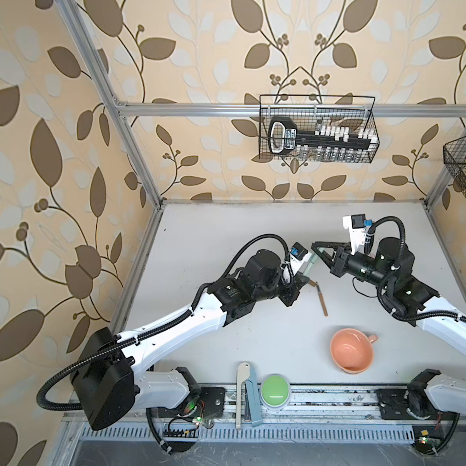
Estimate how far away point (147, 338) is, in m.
0.452
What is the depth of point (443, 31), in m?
0.773
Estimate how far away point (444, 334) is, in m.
0.511
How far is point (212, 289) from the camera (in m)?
0.564
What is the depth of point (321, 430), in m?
0.718
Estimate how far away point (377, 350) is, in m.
0.822
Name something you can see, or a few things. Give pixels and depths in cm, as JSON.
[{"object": "black white remote tool", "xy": [284, 136], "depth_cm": 84.4}, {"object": "green round button", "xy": [276, 390], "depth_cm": 75.3}, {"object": "beige blue flat tool", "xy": [247, 382], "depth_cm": 75.8}, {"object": "peach ceramic mug", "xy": [353, 349], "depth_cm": 83.2}]
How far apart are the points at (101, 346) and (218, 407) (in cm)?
44.9
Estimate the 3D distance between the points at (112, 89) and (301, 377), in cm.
104.2
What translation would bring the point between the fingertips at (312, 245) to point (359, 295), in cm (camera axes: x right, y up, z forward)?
10.5, -11.6, -4.8
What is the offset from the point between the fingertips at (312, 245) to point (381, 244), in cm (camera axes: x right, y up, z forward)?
12.2, 0.8, -14.1
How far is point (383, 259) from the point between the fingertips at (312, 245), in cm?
20.0
